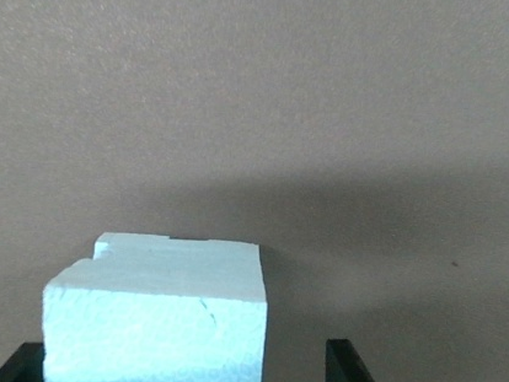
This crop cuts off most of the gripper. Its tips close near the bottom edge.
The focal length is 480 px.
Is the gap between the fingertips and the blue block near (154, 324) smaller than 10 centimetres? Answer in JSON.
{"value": true}
